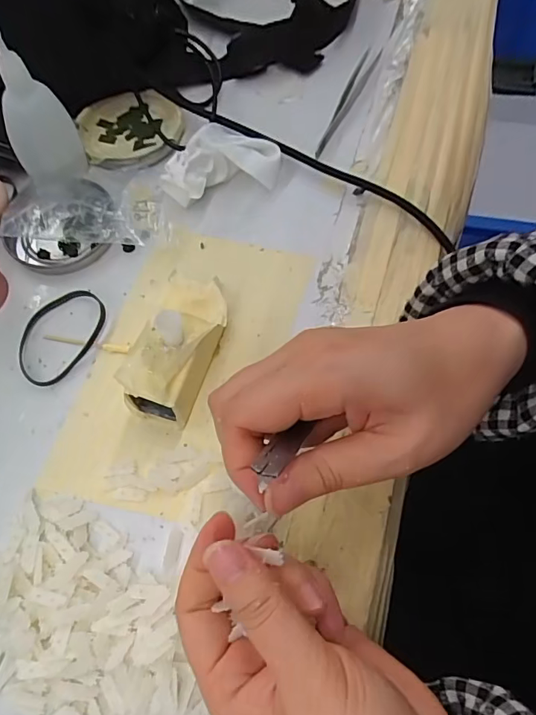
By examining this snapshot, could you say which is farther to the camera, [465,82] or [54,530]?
[465,82]

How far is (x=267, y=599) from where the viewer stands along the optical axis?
0.497 feet

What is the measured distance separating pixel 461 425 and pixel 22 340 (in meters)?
0.268

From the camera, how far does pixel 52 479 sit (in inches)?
9.97

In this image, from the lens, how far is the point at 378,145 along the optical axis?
37.7 centimetres

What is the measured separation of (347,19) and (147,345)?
33.9 centimetres

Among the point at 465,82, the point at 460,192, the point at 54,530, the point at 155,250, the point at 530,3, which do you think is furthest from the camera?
the point at 530,3

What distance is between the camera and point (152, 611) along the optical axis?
210 millimetres

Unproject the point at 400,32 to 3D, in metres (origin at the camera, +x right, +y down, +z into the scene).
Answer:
(0.107, -0.259, 0.448)

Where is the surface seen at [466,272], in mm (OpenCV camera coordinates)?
(92, -36, 236)

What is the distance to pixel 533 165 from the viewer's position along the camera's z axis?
0.636 m

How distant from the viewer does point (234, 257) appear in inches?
13.07

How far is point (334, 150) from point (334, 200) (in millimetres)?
44

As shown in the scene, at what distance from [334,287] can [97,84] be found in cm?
24.9

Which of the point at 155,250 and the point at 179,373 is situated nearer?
the point at 179,373

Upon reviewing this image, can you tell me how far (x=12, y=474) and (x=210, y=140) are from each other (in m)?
0.266

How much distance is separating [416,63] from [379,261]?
0.639 feet

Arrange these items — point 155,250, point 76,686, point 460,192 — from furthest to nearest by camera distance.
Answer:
point 460,192 > point 155,250 > point 76,686

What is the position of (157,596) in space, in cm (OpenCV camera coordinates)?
(-5.6, 12.3, 21.4)

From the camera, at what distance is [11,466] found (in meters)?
0.259

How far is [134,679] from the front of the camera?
19.8 centimetres

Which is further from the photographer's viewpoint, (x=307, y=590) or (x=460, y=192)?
(x=460, y=192)

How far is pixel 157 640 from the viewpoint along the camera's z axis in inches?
7.91
